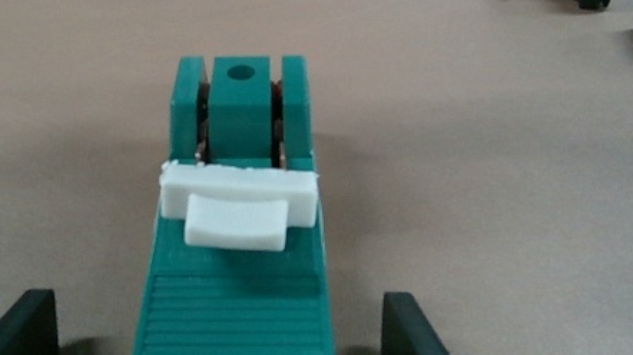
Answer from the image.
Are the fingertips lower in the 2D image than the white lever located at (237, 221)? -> yes
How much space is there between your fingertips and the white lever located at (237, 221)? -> around 2.2in
